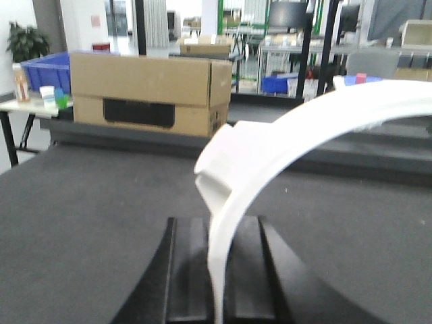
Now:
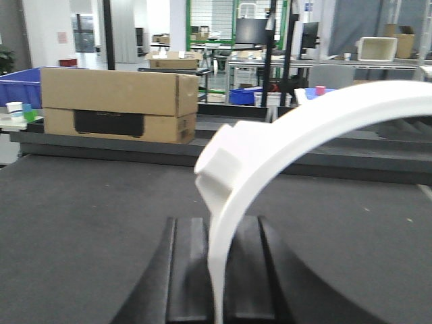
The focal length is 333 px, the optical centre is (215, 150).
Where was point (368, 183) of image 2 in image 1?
[422, 188]
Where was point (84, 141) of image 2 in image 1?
[112, 131]
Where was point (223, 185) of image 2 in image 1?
moved
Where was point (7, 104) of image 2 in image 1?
[40, 89]
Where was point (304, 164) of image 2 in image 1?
[346, 165]
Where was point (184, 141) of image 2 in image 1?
hidden
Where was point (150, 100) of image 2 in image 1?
[181, 90]
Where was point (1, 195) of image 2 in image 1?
[29, 186]
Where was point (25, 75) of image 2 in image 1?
[57, 59]
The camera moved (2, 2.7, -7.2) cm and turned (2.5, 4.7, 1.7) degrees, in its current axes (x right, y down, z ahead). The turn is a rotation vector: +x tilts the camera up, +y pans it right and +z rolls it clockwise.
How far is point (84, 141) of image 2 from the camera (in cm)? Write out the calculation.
In image 1: (112, 131)
Lens distortion: small
With the camera's turn undone = (112, 131) rotated by (-2.5, -4.7, -1.7) degrees = (81, 149)
Shift in y = 149 - 141 = 8 px, too small to triangulate
Depth ≈ 113.2 cm
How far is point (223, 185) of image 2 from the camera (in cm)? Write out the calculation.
In image 1: it moved, so can't triangulate
Depth ≈ 8.7 cm
